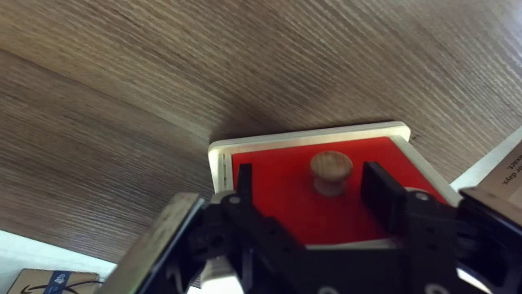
Q1. How broad is the wooden knob (mm)?
A1. 21 mm

Q2. Taking depth into account, what's the distance between the wooden knob at (331, 165) and the orange drawer at (293, 199) (mm)?
A2. 29 mm

Q3. Which of the cardboard box and the wooden knob is the camera farther from?
A3. the cardboard box

